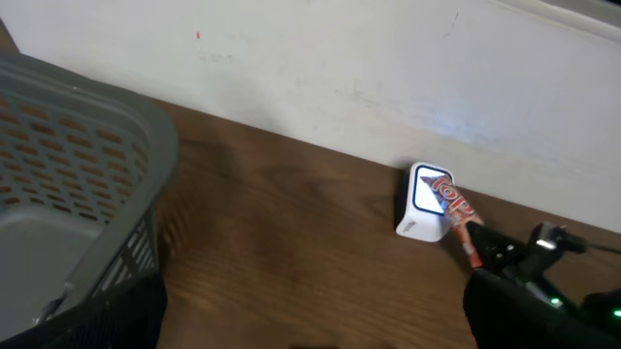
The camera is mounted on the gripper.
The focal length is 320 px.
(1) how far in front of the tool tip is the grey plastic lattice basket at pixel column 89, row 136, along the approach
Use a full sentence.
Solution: Along where the gripper points, the separation between its tips and the grey plastic lattice basket at pixel column 89, row 136 is 21 cm.
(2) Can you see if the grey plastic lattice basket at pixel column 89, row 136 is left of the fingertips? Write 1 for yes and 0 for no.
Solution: 1
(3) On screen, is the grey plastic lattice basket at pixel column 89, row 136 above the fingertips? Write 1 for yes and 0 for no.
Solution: 1.
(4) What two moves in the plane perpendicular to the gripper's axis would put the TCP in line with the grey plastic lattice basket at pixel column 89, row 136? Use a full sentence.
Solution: In gripper coordinates, pointing the fingers straight at the grey plastic lattice basket at pixel column 89, row 136 calls for a shift of 21 cm to the left and 3 cm down.
